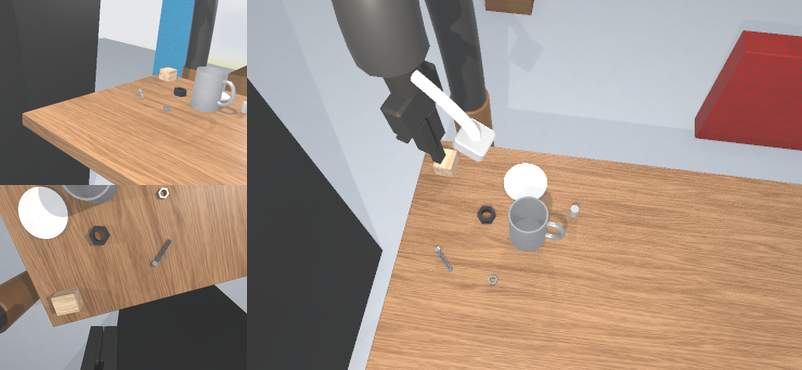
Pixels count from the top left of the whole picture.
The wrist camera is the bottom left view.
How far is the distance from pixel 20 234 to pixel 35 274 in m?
0.08

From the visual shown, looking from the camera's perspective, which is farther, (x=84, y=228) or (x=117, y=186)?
(x=84, y=228)

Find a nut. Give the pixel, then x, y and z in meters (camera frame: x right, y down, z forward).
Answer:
(93, 237), at (-0.053, -0.072, 0.368)

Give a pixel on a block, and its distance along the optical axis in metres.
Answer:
(67, 301), 0.387 metres

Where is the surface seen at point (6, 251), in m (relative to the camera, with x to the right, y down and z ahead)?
(-0.761, -0.172, 1.321)

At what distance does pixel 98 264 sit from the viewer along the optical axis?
0.40 meters

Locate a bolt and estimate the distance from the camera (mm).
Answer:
[161, 254], 376 mm

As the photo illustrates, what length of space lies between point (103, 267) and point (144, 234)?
102mm

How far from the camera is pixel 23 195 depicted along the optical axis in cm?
36.0

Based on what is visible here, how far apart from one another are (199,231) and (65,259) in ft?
0.85

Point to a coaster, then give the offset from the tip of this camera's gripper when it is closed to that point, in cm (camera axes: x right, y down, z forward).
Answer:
(43, 212), offset (-13.2, -15.5, 23.2)

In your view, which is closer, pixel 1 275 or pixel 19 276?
pixel 19 276

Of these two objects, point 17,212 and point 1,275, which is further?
point 1,275

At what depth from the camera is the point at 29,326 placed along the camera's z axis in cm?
149.0

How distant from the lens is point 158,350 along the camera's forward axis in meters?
0.81

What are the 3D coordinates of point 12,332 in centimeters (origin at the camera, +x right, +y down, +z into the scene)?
(-82.2, 40.6, 151.1)

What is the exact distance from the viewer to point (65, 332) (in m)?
1.49

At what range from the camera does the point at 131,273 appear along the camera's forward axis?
400mm

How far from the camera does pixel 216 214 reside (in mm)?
360

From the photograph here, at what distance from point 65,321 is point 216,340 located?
0.59 metres

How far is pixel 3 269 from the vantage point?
4.469 ft
